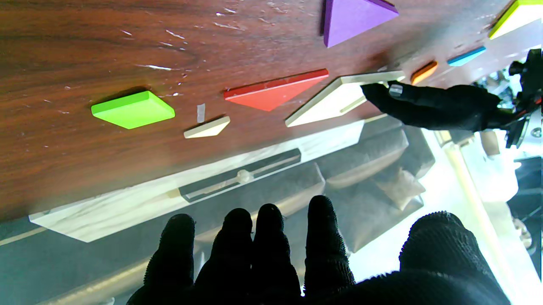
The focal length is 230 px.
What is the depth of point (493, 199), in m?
1.04
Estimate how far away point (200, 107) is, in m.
0.27
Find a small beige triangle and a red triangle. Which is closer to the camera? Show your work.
Small beige triangle: pixel (207, 128), depth ≈ 32.3 cm
Red triangle: pixel (275, 90), depth ≈ 27.0 cm
Compare the depths: 27.0 < 32.3
Closer to the camera: red triangle
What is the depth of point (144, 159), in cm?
39.6
